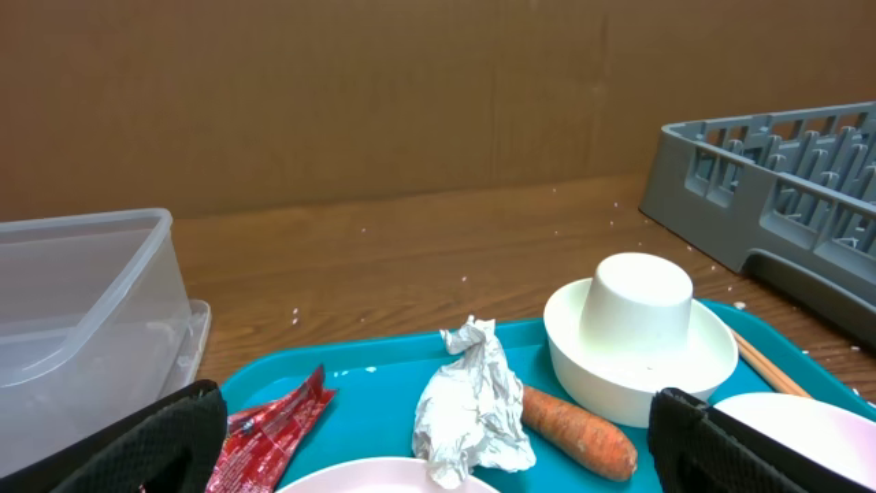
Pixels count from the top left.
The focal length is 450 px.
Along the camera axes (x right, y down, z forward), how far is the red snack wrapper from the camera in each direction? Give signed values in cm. (-10.2, 10.9, 26.5)
